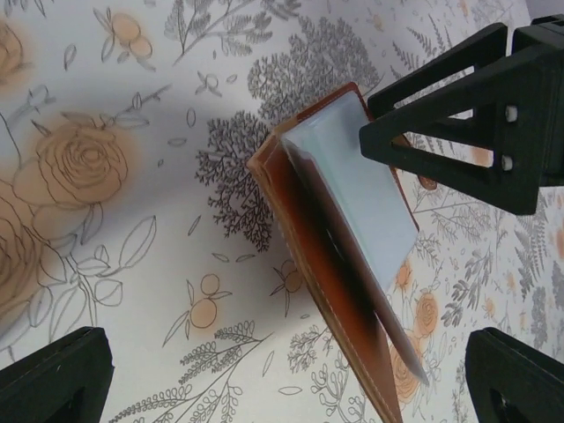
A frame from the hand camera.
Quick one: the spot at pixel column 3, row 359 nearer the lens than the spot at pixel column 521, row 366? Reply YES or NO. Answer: NO
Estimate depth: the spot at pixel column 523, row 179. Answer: 15.4 centimetres
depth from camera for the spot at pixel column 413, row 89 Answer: 21.2 centimetres
